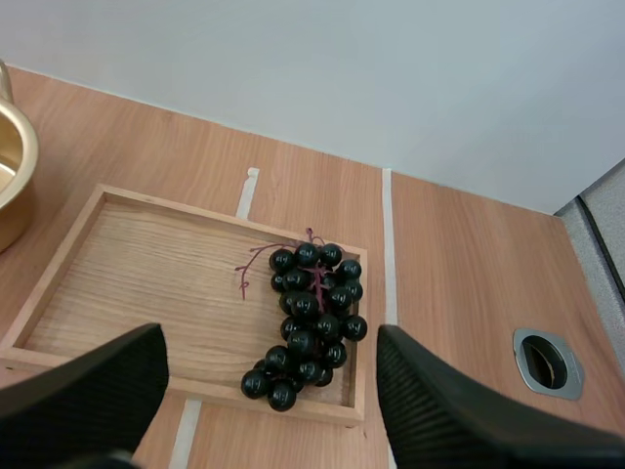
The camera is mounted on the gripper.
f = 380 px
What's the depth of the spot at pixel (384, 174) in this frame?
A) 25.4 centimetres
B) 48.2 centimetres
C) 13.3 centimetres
B)
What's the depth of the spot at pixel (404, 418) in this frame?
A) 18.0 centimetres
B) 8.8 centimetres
B)
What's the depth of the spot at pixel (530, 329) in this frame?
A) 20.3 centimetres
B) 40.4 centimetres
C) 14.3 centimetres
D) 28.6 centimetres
B)
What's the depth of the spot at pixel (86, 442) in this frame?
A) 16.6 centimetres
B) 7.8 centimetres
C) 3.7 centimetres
B)
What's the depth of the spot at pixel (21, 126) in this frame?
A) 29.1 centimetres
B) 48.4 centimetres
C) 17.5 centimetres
A)
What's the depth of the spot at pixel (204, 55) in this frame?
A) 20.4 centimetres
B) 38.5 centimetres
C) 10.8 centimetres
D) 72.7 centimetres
B)
